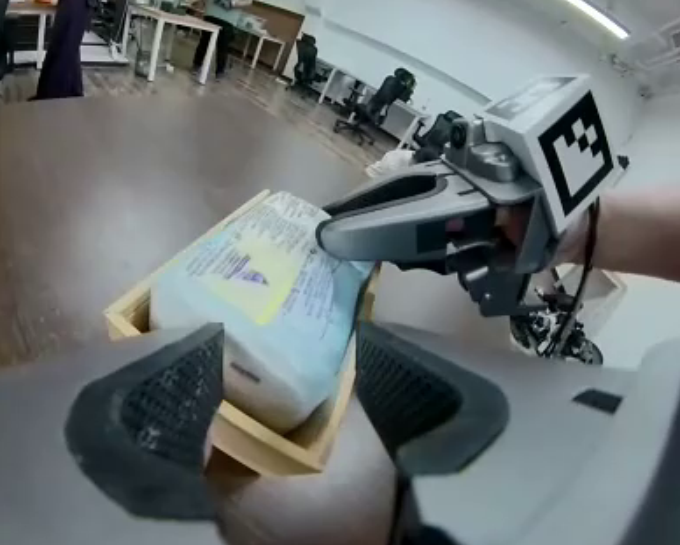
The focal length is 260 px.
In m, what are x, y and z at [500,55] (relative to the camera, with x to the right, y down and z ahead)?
(2.500, -2.889, 2.787)

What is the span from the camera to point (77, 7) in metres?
0.505

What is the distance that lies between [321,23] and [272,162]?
4979 millimetres

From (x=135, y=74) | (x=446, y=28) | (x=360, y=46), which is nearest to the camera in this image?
(x=135, y=74)

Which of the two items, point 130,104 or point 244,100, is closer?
point 130,104

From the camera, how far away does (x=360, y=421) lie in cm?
22.8

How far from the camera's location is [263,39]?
353.8 cm

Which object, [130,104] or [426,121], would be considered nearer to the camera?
[130,104]

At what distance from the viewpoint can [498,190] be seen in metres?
0.128

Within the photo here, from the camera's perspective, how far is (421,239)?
0.136m

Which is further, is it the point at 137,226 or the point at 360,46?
the point at 360,46

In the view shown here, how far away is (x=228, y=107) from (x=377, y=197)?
0.555 m

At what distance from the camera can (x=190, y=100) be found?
446 mm

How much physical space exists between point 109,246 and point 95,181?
0.353 ft

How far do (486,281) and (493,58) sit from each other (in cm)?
457.2

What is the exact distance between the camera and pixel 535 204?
12.0 cm

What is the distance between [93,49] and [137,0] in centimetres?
79.1

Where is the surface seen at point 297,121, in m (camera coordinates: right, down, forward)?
(-0.458, -1.719, 2.672)

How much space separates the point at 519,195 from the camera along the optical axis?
121 millimetres

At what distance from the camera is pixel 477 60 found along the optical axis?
2.944 meters

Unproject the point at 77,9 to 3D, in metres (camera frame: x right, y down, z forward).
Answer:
(-1.386, -1.330, 0.512)

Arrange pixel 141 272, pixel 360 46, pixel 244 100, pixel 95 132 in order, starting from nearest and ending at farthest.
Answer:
pixel 141 272, pixel 95 132, pixel 244 100, pixel 360 46

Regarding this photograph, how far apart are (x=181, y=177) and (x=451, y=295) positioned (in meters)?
0.433
